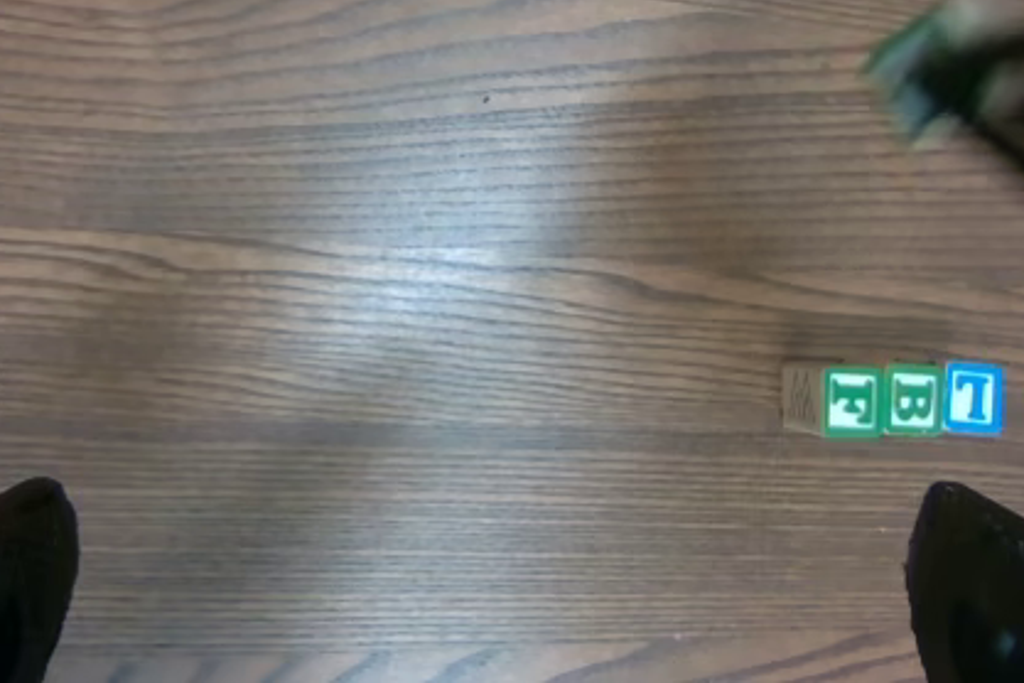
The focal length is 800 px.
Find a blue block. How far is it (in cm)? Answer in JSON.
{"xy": [976, 379], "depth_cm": 34.0}
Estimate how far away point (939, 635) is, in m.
0.08
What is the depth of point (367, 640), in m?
0.32
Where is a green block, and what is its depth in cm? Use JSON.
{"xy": [850, 404], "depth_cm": 33.7}
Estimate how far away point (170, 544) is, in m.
0.30
